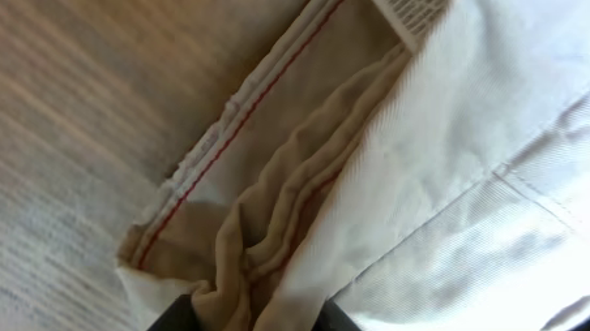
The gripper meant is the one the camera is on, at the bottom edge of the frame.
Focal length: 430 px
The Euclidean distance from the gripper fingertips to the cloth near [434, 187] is 4.9 centimeters.
